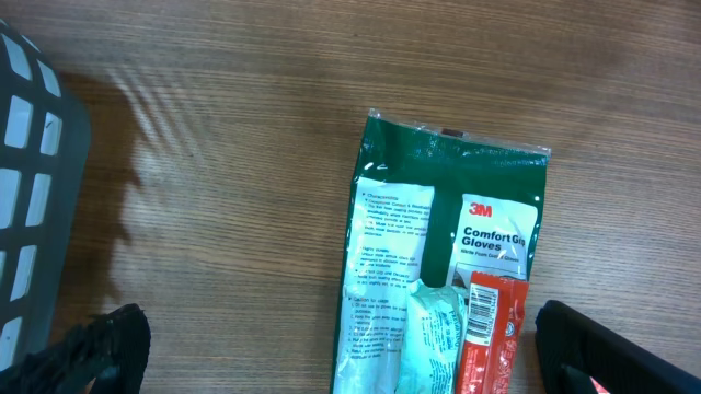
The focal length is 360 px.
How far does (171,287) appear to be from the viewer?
0.230 m

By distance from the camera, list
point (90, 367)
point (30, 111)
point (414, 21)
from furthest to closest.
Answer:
1. point (414, 21)
2. point (30, 111)
3. point (90, 367)

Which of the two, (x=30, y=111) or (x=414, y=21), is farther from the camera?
(x=414, y=21)

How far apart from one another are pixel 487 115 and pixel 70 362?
26.4 cm

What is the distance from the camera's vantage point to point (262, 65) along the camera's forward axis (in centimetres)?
24.4

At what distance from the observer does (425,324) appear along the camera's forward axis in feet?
0.675

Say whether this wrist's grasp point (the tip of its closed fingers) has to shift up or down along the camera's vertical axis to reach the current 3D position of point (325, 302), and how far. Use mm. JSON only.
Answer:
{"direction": "down", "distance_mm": 37}

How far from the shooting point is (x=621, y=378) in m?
0.060

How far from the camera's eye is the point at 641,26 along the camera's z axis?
0.917 feet

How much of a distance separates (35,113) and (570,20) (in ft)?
1.164

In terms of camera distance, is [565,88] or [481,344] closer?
[481,344]

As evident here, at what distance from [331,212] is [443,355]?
0.366 ft

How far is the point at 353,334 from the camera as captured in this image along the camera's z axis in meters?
0.223

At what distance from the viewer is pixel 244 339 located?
234 mm

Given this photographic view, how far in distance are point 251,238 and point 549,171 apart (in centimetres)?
22.2

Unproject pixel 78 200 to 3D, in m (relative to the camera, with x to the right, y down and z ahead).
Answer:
(-0.176, 0.002, 0.226)

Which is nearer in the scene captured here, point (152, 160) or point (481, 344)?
point (481, 344)

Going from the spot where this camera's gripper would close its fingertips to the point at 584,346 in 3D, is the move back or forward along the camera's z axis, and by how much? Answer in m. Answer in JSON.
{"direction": "back", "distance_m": 0.026}

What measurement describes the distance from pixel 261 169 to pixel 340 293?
9.8 centimetres

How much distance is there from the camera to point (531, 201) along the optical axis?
246mm

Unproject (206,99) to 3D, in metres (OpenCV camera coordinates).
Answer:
(-0.098, -0.067, 0.238)

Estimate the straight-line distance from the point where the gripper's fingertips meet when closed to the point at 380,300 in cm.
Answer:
13.8

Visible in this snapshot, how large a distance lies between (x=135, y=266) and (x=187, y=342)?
6.0 cm

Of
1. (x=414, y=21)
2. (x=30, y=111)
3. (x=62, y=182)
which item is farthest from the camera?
(x=414, y=21)

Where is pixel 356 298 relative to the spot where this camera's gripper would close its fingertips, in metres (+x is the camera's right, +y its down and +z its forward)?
(0.004, 0.030, 0.131)

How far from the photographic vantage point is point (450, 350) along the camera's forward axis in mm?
201

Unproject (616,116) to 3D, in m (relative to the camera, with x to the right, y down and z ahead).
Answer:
(0.205, -0.063, 0.273)
